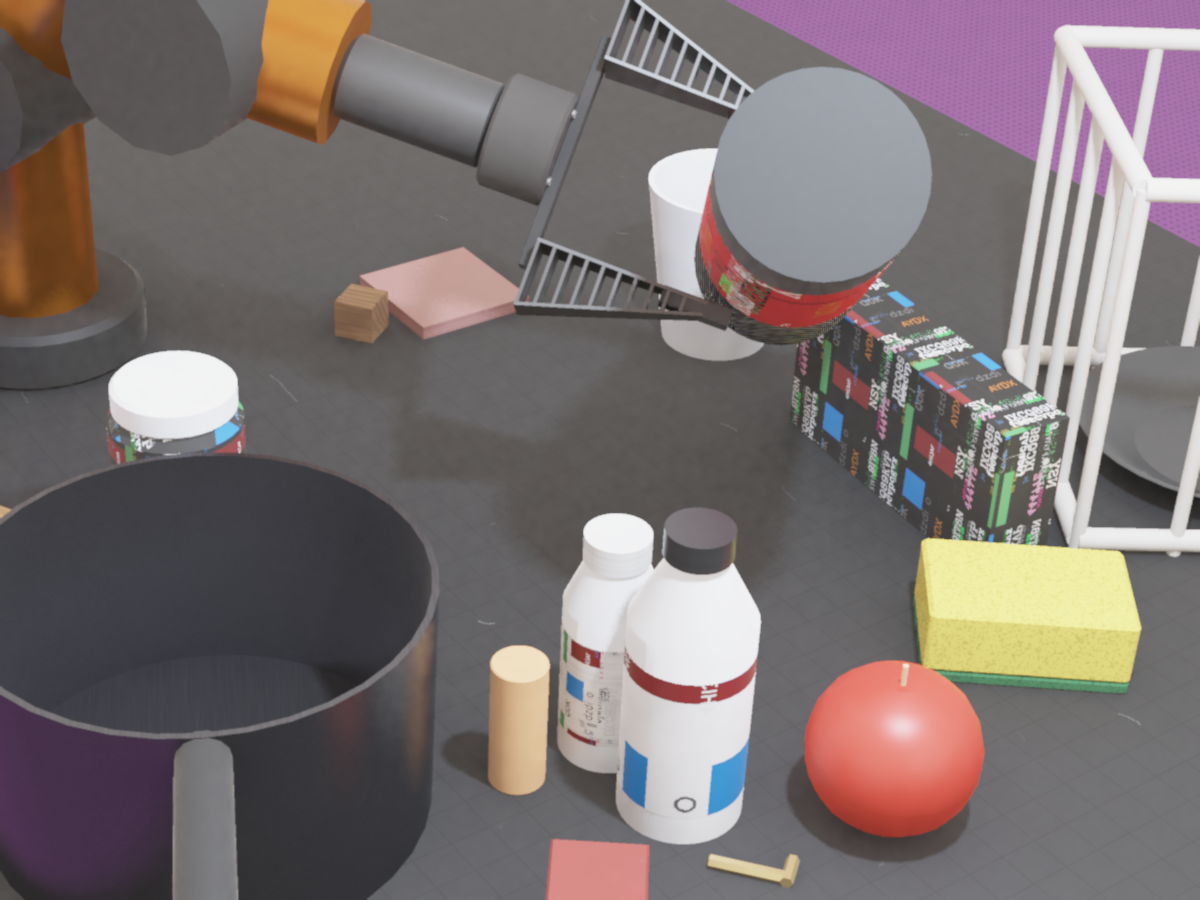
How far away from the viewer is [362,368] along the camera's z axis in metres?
1.294

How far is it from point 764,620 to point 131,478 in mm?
320

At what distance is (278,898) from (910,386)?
17.45 inches

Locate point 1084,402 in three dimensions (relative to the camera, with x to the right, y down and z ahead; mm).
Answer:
(274, -27, 1256)

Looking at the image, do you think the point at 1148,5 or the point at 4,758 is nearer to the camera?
the point at 4,758

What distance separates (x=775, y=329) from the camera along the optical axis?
3.486ft

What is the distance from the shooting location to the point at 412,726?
35.87 inches

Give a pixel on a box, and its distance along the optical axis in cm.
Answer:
(931, 423), 114.3 cm

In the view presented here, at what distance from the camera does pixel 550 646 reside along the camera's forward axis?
1079 millimetres

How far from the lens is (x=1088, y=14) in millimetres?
3526

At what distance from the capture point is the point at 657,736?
0.937 m

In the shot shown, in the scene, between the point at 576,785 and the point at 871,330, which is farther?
the point at 871,330

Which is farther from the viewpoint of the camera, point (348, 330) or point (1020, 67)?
point (1020, 67)

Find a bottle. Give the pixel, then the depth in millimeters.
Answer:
(809,202), 896 millimeters

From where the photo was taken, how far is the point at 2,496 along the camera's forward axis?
1168 mm

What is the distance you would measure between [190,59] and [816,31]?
8.221 ft

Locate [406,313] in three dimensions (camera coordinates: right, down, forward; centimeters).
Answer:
(-11.6, -8.2, 133.5)

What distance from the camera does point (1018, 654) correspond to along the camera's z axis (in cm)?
105.7

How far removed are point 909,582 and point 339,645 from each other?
0.299 meters
